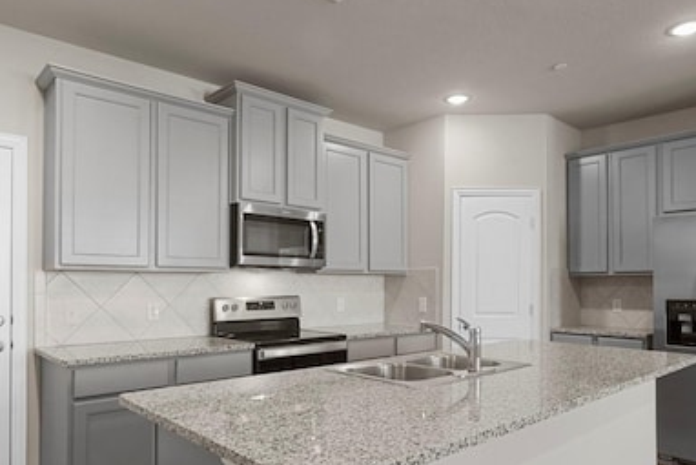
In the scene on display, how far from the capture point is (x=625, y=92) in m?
4.09

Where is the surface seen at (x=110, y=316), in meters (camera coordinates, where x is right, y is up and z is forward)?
(-1.42, -0.51, 3.26)

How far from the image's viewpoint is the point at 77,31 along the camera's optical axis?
10.3ft

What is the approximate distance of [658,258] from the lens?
3.82 meters

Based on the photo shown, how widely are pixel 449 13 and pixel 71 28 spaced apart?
6.64ft

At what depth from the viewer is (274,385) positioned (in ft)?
6.06

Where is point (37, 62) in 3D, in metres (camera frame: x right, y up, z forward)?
(-1.74, 0.94, 3.17)

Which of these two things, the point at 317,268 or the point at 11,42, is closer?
the point at 11,42

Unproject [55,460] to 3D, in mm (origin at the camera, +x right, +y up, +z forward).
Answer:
(-1489, -1164, 2716)

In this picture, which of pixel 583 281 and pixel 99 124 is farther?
pixel 583 281

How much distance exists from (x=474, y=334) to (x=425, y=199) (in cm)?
264

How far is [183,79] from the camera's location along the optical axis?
3.76 m

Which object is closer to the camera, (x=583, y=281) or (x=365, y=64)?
(x=365, y=64)

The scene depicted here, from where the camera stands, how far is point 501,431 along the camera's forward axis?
4.32 ft

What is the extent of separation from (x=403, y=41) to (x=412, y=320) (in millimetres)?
2420

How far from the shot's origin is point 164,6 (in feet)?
9.34

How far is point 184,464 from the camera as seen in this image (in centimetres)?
151

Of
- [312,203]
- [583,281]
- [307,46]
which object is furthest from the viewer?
[583,281]

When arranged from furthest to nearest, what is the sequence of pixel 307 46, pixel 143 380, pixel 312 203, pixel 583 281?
pixel 583 281
pixel 312 203
pixel 307 46
pixel 143 380

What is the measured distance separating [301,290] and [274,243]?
679 millimetres

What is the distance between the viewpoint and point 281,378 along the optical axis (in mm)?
1987

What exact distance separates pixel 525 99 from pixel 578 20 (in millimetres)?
1268

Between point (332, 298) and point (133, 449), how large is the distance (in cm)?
214
